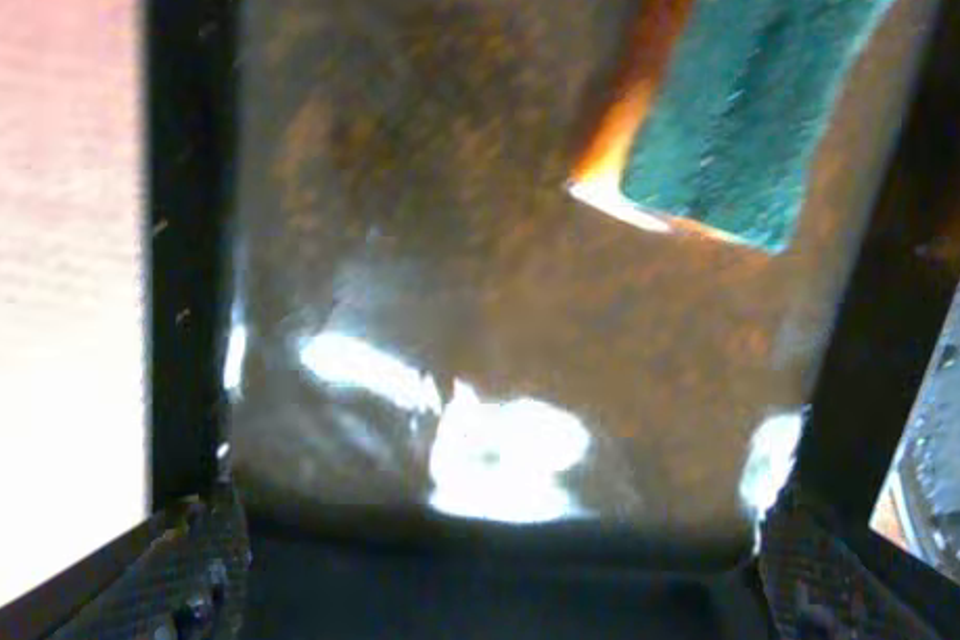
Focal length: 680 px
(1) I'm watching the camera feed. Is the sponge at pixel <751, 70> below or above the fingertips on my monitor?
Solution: above
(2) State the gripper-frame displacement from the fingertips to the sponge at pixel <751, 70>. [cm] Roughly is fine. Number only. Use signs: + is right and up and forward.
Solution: (6, 5, 9)
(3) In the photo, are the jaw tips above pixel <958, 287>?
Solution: no
